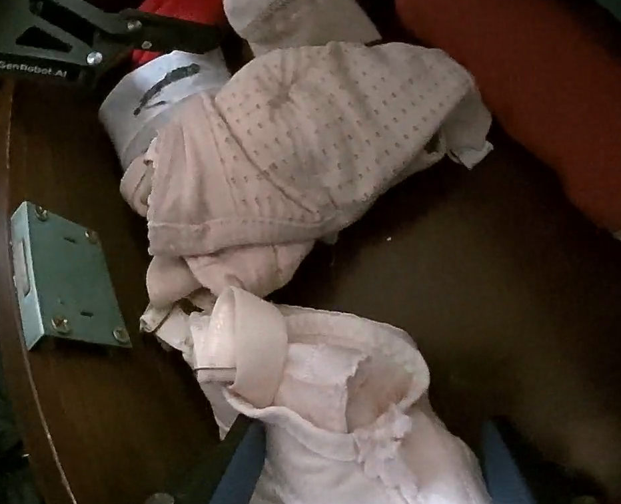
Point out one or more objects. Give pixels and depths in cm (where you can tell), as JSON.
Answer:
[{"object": "pale pink underwear", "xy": [378, 497], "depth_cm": 7.9}, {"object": "drawer", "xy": [51, 390]}]

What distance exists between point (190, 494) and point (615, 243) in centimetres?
15.4

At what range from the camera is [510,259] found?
13.0 centimetres

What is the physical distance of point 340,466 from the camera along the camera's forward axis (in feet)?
0.274

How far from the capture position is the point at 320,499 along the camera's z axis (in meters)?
0.084

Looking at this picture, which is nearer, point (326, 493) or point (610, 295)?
point (326, 493)

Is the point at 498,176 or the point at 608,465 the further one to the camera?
the point at 498,176

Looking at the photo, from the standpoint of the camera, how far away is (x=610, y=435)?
0.100 meters

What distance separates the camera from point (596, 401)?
0.347 feet

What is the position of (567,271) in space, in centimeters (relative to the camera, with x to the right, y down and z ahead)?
(9.0, 0.5, 12.1)

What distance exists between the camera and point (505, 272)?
130mm

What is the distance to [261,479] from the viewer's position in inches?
3.64

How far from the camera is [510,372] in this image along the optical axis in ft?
0.395

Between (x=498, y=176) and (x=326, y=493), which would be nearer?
(x=326, y=493)

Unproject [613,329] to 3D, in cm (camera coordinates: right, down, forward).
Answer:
(10.5, 2.4, 11.0)

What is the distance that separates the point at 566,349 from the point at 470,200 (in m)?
0.064

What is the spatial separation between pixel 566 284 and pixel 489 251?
0.031 meters

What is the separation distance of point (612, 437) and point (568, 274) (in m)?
0.062
